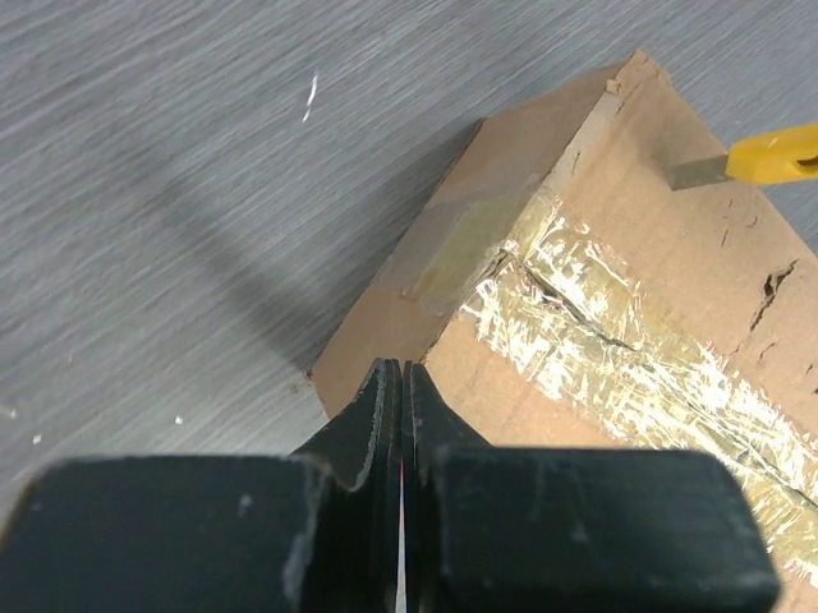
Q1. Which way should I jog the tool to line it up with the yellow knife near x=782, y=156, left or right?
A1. right

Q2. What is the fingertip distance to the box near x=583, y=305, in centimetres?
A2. 6.7 cm.

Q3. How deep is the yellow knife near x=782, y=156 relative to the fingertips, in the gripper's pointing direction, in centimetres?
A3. 3.3 cm along the approach axis.

